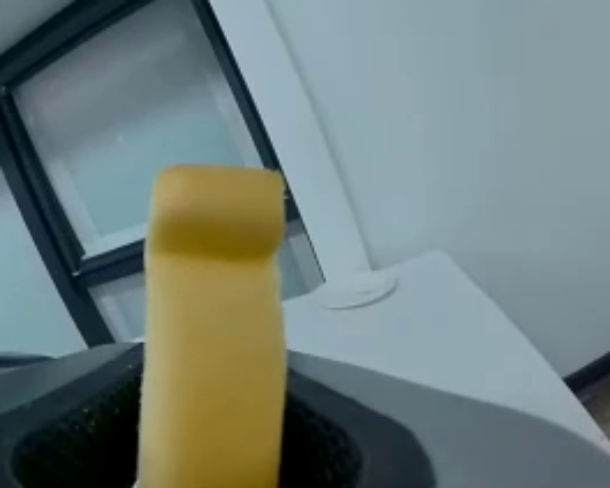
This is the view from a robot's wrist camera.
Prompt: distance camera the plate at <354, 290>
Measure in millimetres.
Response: 756 mm.

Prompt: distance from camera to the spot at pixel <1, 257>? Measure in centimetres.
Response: 112.9 cm.

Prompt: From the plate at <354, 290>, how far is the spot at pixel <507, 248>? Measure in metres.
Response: 0.393 m.

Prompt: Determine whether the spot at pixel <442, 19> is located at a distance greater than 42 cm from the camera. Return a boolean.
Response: True

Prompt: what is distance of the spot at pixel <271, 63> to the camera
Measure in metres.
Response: 0.652 m.

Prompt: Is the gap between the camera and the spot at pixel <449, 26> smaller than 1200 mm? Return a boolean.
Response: True

